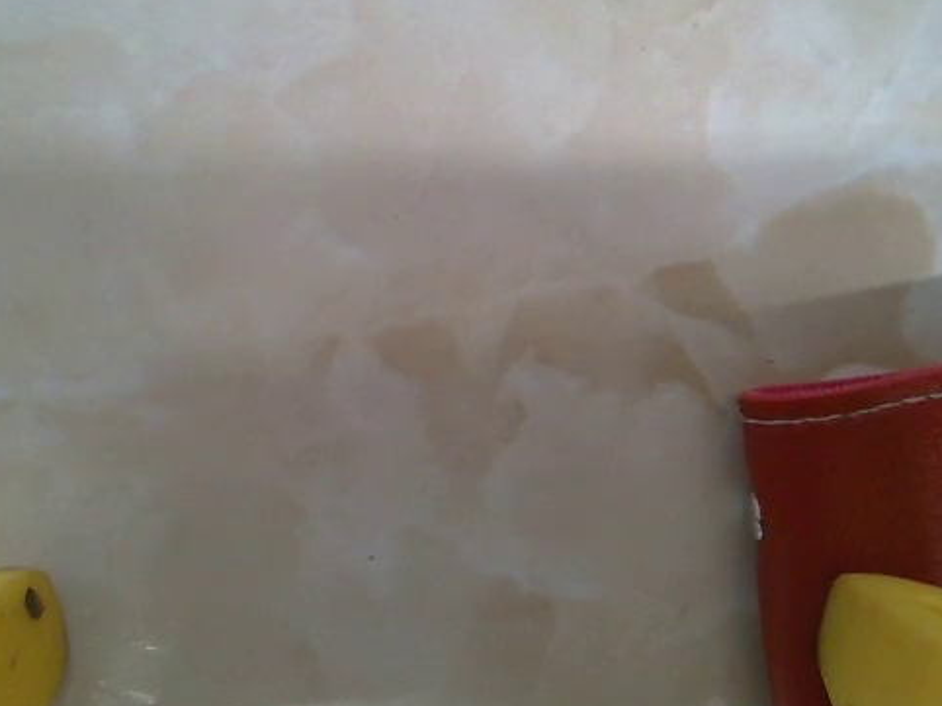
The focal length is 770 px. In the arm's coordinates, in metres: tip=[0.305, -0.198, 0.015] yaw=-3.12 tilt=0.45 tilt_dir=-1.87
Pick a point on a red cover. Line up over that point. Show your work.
Red cover: pixel (925, 476)
Spot straight below the gripper: (434, 595)
Error right in the picture ≈ 0.057 m
Error up in the picture ≈ 0.017 m
Picture right, in the arm's axes = (cos(yaw), sin(yaw)) = (cos(-3.12), sin(-3.12)) = (-1.000, -0.022)
Picture up, in the arm's axes = (-sin(yaw), cos(yaw)) = (0.022, -1.000)
Move = error right × picture right + error up × picture up = 0.057 × (-1.000, -0.022) + 0.017 × (0.022, -1.000) = (-0.057, -0.018) m
Goal = tip + move = (0.305, -0.198) + (-0.057, -0.018) = (0.248, -0.216) m
Distance to move = √((-0.057)² + (-0.018)²) = 0.060 m
Lined up before the move (within 0.02 m)? 0.060 ≥ 0.02, so no
